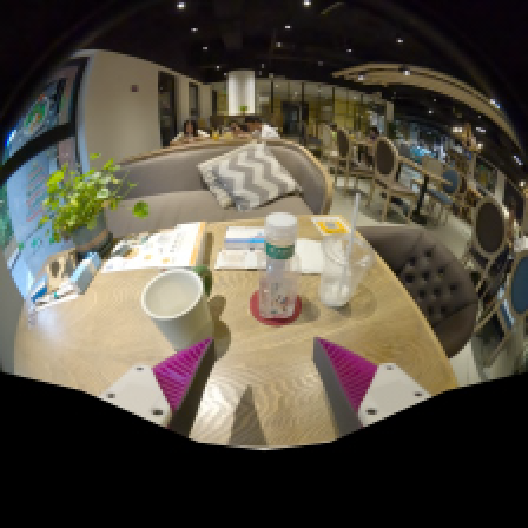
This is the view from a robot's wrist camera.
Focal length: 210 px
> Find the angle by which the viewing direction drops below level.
42°
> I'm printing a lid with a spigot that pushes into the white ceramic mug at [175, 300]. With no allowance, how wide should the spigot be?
78mm
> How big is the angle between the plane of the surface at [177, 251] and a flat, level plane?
2°
